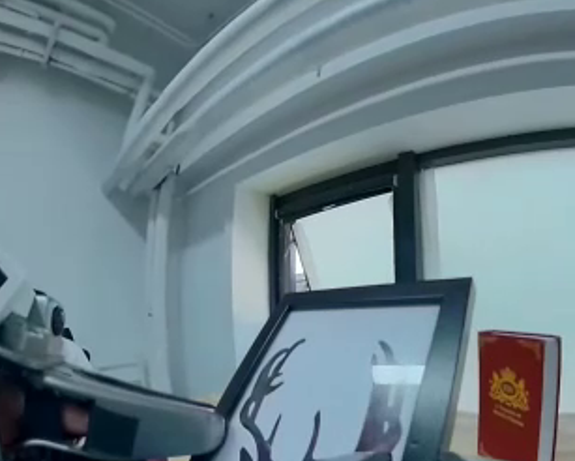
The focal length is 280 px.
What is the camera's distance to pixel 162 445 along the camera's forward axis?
0.116m

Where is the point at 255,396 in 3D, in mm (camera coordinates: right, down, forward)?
(-25, 94, 155)

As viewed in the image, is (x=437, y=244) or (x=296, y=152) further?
(x=296, y=152)

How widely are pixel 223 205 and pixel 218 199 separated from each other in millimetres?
96

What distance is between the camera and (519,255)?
0.850 metres

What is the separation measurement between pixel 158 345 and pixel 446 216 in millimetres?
1876

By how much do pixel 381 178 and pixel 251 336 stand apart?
42.88 inches

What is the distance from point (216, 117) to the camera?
4.766 ft

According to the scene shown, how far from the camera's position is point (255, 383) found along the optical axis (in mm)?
162

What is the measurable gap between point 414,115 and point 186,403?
112.2cm

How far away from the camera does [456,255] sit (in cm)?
106.0

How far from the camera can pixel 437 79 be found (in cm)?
95.9

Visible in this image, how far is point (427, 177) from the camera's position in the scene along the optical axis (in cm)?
124.0

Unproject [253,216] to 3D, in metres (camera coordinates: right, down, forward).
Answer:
(-0.195, -0.082, 1.783)

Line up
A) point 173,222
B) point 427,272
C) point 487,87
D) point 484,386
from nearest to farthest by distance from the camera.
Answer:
point 484,386 → point 487,87 → point 427,272 → point 173,222

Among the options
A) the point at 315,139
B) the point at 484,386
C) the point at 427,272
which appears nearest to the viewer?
the point at 484,386

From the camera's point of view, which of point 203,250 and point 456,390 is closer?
point 456,390

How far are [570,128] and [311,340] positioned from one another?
51.47 inches

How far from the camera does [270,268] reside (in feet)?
5.799

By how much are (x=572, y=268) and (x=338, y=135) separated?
3.643 feet

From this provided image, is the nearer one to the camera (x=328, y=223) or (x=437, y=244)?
(x=437, y=244)

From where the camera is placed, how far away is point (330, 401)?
12.3 cm

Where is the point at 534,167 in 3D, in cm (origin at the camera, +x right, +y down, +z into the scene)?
(95.2, -33.3, 88.2)
